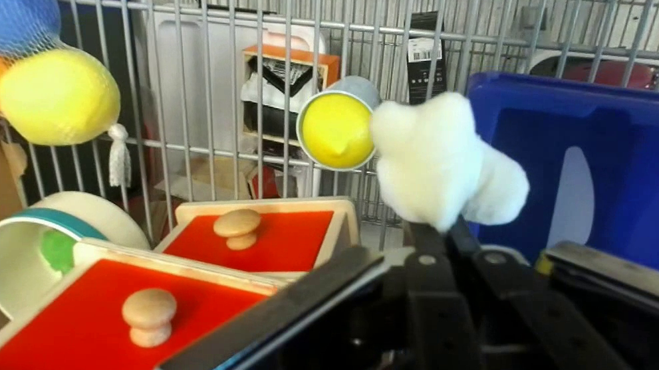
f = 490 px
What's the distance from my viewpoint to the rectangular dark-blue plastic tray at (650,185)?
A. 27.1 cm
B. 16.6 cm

A

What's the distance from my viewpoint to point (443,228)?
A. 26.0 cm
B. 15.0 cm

B

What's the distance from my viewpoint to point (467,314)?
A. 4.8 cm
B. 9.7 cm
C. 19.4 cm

B

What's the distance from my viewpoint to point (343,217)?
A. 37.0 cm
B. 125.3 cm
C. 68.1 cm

A

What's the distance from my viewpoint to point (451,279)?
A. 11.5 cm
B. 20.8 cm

A

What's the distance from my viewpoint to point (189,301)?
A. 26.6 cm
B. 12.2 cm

A

